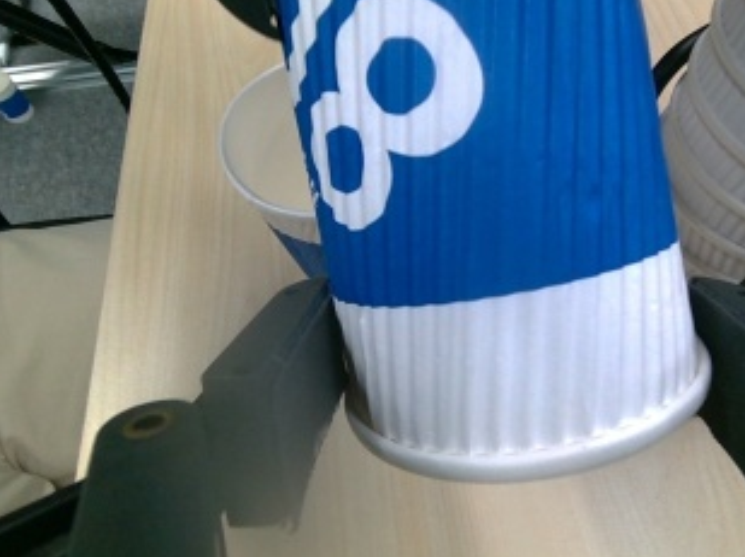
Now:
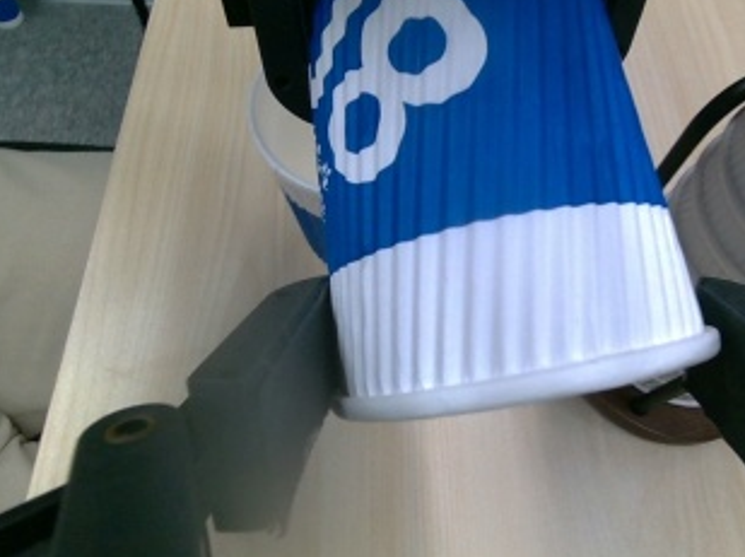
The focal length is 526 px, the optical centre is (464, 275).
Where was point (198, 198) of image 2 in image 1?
[197, 245]
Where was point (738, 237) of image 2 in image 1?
[700, 193]
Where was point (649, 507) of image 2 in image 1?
[673, 482]
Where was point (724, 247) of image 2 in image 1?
[689, 206]
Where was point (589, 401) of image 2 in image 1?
hidden
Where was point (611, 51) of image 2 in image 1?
moved
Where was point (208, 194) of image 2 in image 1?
[205, 239]
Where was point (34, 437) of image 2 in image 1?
hidden
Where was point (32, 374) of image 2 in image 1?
[68, 437]
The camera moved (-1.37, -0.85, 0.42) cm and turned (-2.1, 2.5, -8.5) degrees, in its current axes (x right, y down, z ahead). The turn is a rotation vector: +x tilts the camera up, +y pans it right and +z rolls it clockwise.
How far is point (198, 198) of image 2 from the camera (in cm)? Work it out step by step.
Match in image 1: (197, 245)
Lens distortion: small
Corrected for the turn = (197, 245) rotated by (2.1, -2.5, 8.5) degrees = (175, 183)
Disparity in x = 175 − 198 = -23 px
Pixels from centre = 175 − 464 = -289 px
Depth = (focal length × move right − pixels from centre × move ahead) ÷ disparity = (526 × (-1.37) − (-289) × 0.42) ÷ (-23) = (-720.62 − (-121.38)) ÷ (-23) = -599.24 ÷ (-23) = 26.1 cm
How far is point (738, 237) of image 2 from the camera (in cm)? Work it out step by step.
Match in image 1: (700, 193)
Lens distortion: small
Corrected for the turn = (700, 193) rotated by (2.1, -2.5, 8.5) degrees = (685, 209)
Disparity in x = 685 − 738 = -53 px
Pixels from centre = 685 − 464 = 221 px
Depth = (focal length × move right − pixels from centre × move ahead) ÷ disparity = (526 × (-1.37) − 221 × 0.42) ÷ (-53) = (-720.62 − 92.82) ÷ (-53) = -813.44 ÷ (-53) = 15.3 cm
